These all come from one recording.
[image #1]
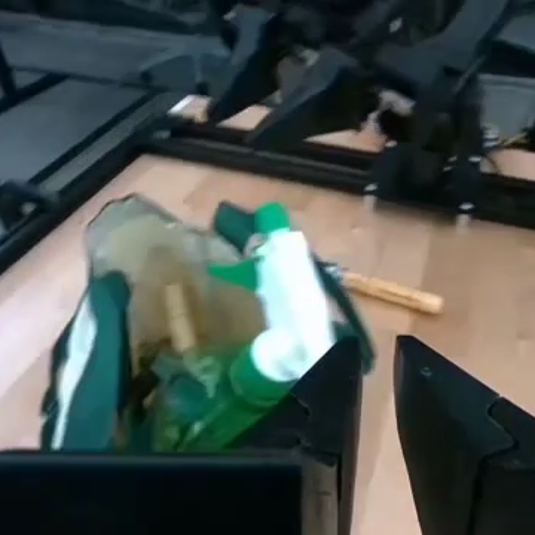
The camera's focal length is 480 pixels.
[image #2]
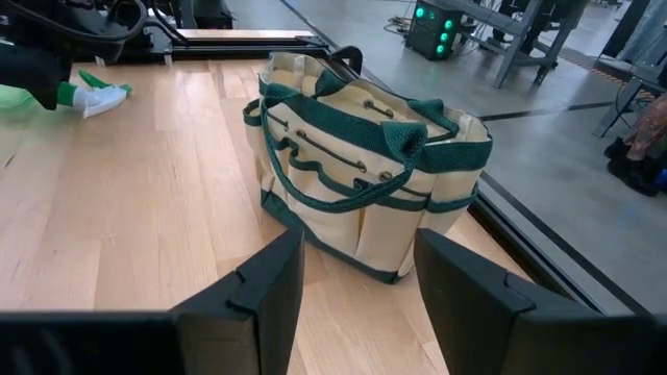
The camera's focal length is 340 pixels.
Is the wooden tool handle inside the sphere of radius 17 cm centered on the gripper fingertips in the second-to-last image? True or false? false
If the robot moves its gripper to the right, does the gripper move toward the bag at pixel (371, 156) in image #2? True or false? true
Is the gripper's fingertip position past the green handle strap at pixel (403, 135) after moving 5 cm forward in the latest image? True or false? false
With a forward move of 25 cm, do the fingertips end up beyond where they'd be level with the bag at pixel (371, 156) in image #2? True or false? true
